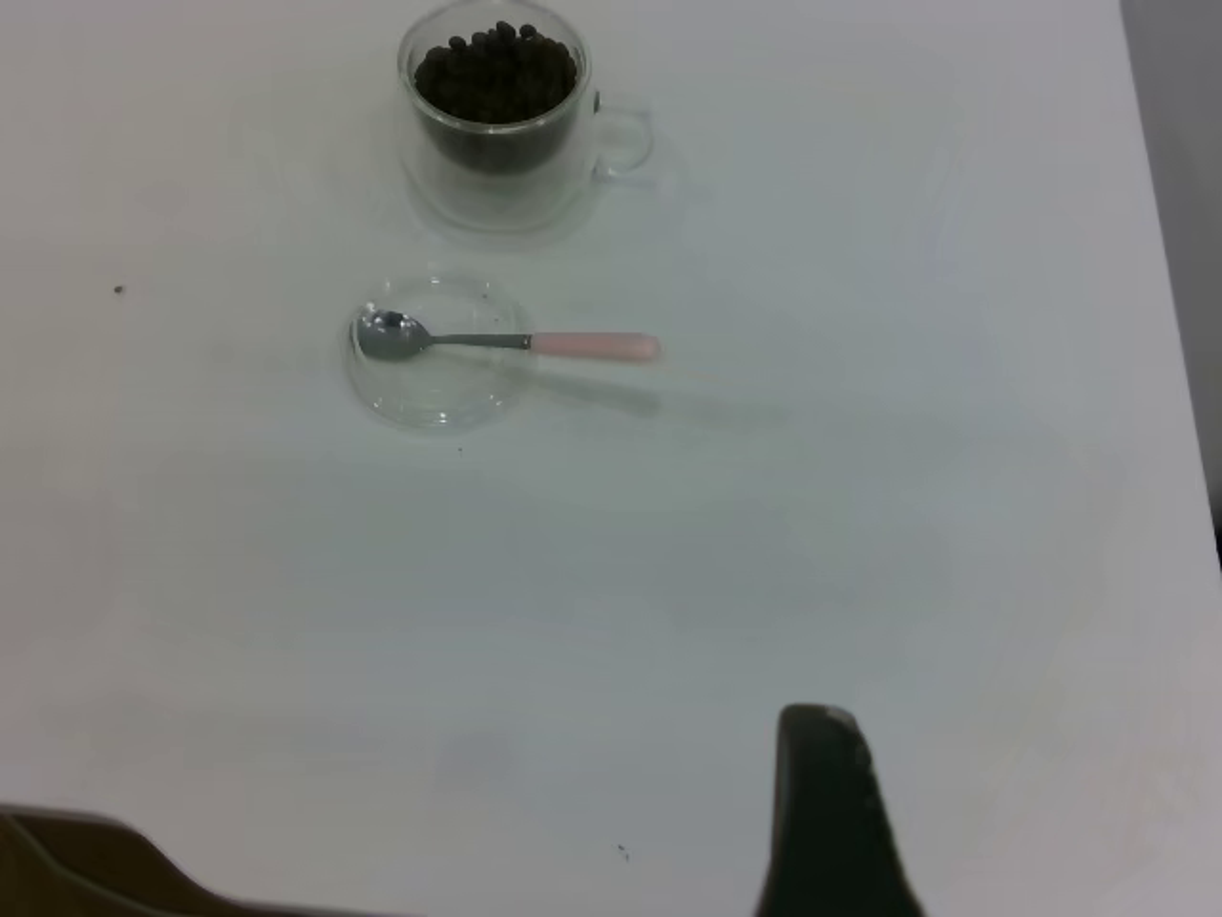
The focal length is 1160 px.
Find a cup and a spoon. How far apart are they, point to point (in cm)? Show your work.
Cup: pixel (489, 176), depth: about 56.3 cm
Spoon: pixel (388, 335), depth: about 54.1 cm
Difference across the image: about 9.1 cm
Depth difference = 56.3 - 54.1 = 2.2 cm
Distance = sqrt(difference across the image^2 + depth difference^2) = sqrt(9.1^2 + 2.2^2) = 9.4 cm
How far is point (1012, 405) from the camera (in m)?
0.543
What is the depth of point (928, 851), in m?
0.448
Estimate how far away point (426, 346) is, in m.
0.543
